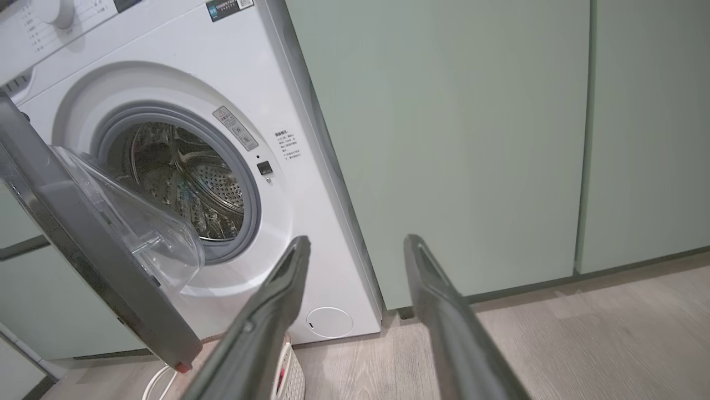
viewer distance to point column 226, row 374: 5.9 centimeters
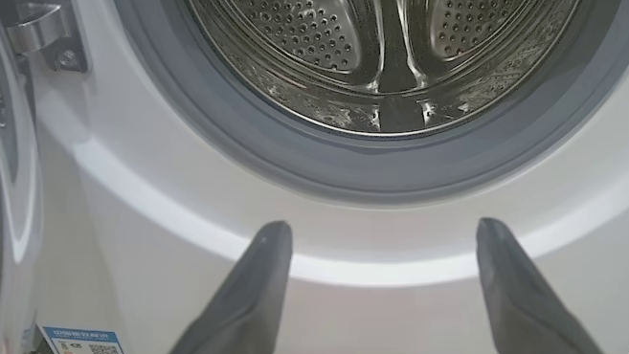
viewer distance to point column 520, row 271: 7.8 centimeters
